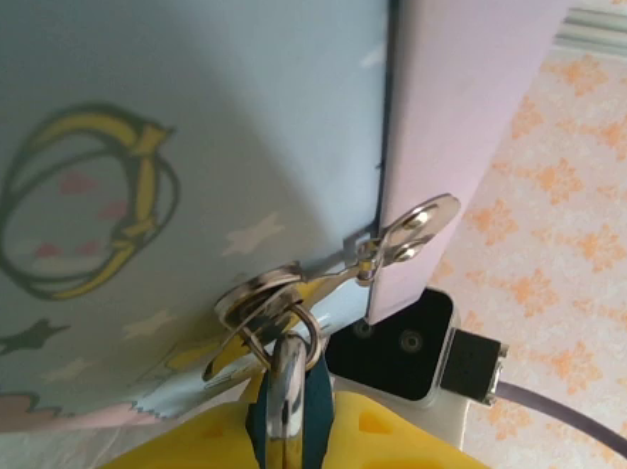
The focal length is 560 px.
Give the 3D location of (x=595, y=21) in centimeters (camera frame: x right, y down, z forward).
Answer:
(34.7, -26.3, 69.8)

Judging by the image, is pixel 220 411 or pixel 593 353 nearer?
pixel 220 411

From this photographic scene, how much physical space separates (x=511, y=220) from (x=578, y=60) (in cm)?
22.7

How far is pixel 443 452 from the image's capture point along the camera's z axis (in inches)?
2.90

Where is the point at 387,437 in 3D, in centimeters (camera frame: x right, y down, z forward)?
(1.0, 2.8, 7.8)

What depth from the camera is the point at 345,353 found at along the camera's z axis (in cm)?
20.8

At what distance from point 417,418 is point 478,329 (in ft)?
1.661

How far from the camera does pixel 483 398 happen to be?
0.658 feet

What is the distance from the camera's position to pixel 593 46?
28.00 inches

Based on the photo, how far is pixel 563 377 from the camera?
65.3 cm

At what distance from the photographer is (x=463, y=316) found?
680mm

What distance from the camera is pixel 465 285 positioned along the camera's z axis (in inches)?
27.02

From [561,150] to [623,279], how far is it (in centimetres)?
17.0

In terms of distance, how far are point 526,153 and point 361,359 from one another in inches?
22.75

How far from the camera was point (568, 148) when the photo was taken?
2.302 feet

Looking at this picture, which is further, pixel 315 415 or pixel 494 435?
pixel 494 435

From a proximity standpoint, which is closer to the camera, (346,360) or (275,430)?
(275,430)
